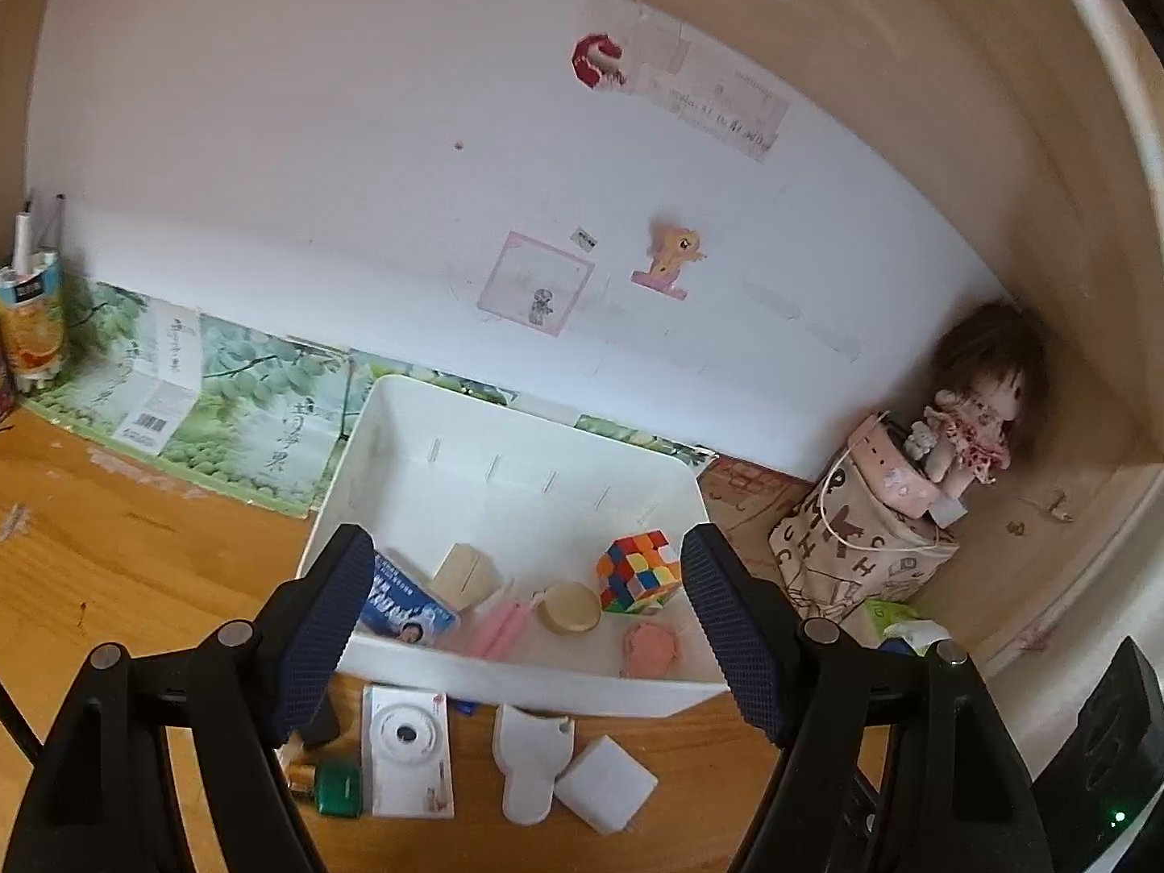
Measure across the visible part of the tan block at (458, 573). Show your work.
Physical size ≈ 4.5 cm
Endpoints: (443, 558), (485, 600)
Size in the image = √((485 - 443)² + (600 - 558)²) = 59 px
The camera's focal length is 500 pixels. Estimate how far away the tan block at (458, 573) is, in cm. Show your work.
Depth = focal length · physical size / size in the image = 500 · 4.5 / 59 = 38.1 cm
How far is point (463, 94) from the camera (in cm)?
29.5
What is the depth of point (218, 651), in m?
0.064
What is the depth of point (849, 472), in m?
0.459
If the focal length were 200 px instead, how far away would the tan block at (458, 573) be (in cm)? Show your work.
Depth = focal length · physical size / size in the image = 200 · 4.5 / 59 = 15.3 cm
